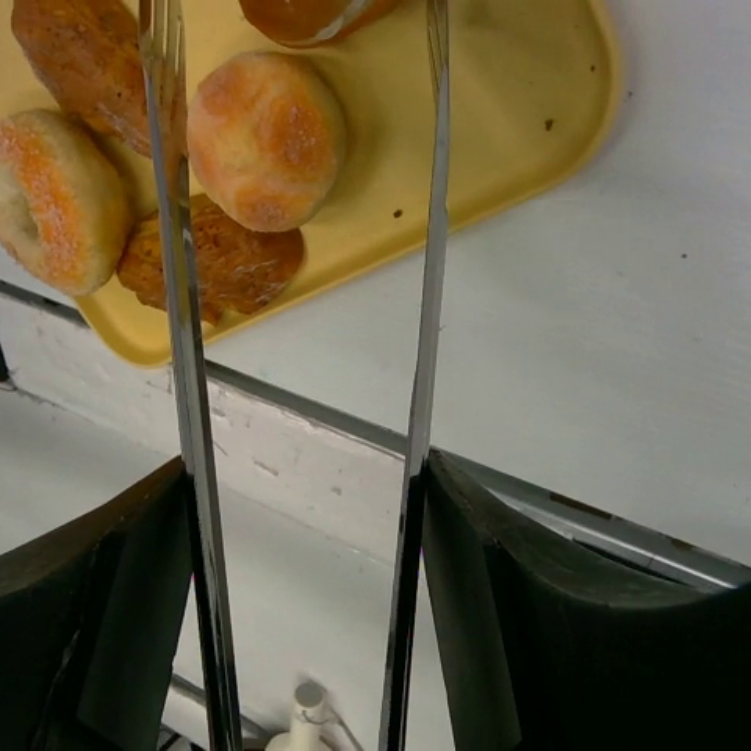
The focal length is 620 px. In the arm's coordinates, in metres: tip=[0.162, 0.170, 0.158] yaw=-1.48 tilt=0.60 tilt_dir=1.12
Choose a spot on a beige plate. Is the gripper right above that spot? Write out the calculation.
Beige plate: at (535, 63)
Going straight down, the gripper lands at: (484, 270)
Gap right in the picture ≈ 0.009 m
Gap up in the picture ≈ 0.075 m
Picture right, in the arm's axes = (cos(yaw), sin(yaw)) = (cos(-1.48), sin(-1.48)) = (0.091, -0.996)
Picture up, in the arm's axes = (-sin(yaw), cos(yaw)) = (0.996, 0.091)
Move = gap right × picture right + gap up × picture up = 0.009 × (0.091, -0.996) + 0.075 × (0.996, 0.091) = (0.076, -0.002) m
Goal = tip + move = (0.162, 0.170) + (0.076, -0.002) = (0.238, 0.168) m
Length of the move = √(0.076² + (-0.002)²) = 0.076 m
Lined up (within 0.02 m)? 0.076 ≥ 0.02, so no
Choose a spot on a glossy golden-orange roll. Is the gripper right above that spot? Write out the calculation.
Glossy golden-orange roll: at (263, 121)
Going straight down, the gripper lands at: (484, 270)
Gap right in the picture ≈ -0.073 m
Gap up in the picture ≈ 0.056 m
Picture right, in the arm's axes = (cos(yaw), sin(yaw)) = (cos(-1.48), sin(-1.48)) = (0.091, -0.996)
Picture up, in the arm's axes = (-sin(yaw), cos(yaw)) = (0.996, 0.091)
Move = gap right × picture right + gap up × picture up = -0.073 × (0.091, -0.996) + 0.056 × (0.996, 0.091) = (0.049, 0.078) m
Goal = tip + move = (0.162, 0.170) + (0.049, 0.078) = (0.211, 0.248) m
Length of the move = √(0.049² + 0.078²) = 0.092 m
Lined up (within 0.02 m)? 0.092 ≥ 0.02, so no
